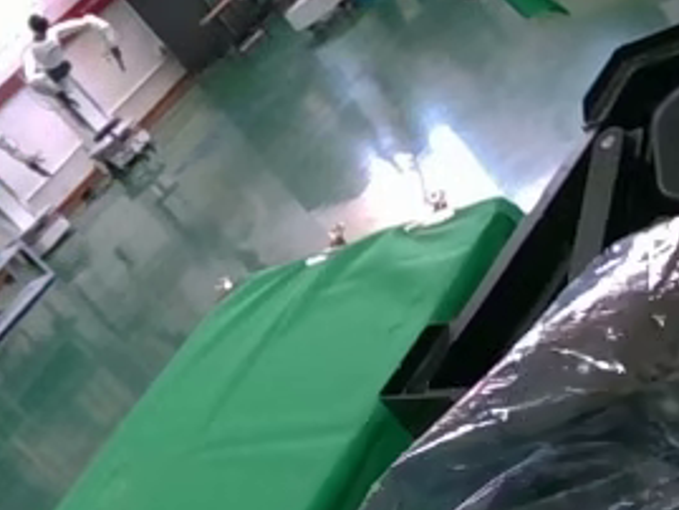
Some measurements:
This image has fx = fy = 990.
| front-most of the spot at column 644, row 51, the spot at column 251, row 291 | the spot at column 644, row 51 |
| measured depth of the spot at column 400, row 122 | 4.53 metres |
| distance from camera to the spot at column 463, row 258 | 1.09 metres |
| depth at the spot at column 402, row 79 | 5.00 metres |
| nearer to lens (the spot at column 364, row 82 / the spot at column 79, row 397) | the spot at column 79, row 397 |
